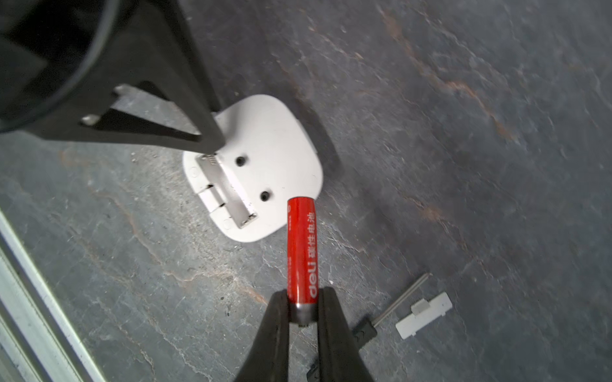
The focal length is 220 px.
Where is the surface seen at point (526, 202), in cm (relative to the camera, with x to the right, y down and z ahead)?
(21.6, 1.1, 21.9)

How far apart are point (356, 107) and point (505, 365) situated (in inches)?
11.22

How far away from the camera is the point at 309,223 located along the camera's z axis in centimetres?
9.4

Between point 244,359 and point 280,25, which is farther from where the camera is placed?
point 244,359

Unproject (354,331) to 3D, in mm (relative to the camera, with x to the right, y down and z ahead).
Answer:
(46, 122, 211)

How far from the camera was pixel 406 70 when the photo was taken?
0.199 m

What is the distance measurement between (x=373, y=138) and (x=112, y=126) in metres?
0.184

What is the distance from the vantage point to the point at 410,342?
22.1cm

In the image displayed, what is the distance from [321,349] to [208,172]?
5.38 inches

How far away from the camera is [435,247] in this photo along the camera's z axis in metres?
0.215

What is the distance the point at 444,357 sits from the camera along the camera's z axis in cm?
22.5

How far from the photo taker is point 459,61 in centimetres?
20.2

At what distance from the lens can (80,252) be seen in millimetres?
190

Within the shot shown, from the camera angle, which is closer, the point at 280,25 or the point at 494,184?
the point at 280,25

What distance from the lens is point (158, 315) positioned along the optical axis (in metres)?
0.199

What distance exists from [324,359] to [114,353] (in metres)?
0.240

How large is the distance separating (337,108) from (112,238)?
22.7 cm

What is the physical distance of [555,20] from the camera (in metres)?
0.206

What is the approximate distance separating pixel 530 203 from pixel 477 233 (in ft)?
0.198

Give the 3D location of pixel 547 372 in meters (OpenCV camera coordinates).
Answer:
(0.247, 0.173, 0.236)
